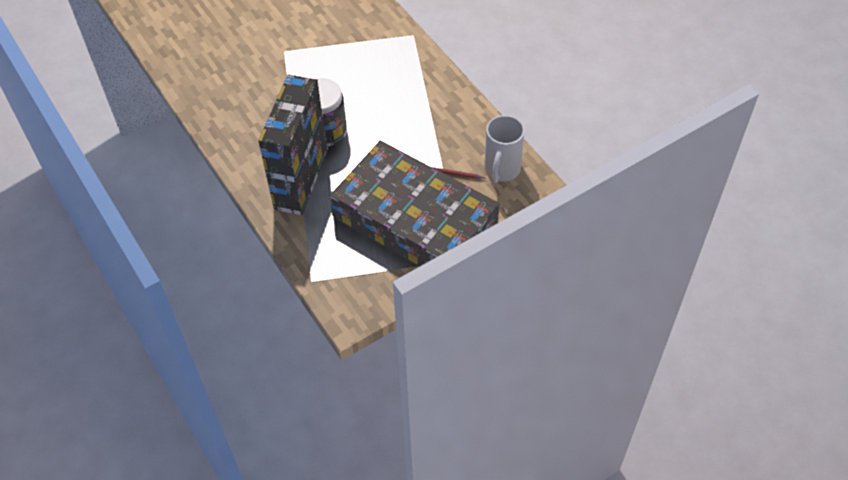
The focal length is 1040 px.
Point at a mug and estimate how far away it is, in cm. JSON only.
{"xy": [504, 155], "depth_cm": 186.1}
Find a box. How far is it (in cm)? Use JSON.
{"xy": [294, 144], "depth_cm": 175.0}
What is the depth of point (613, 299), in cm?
157.9
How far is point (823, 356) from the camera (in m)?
2.549
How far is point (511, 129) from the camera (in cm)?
189.7
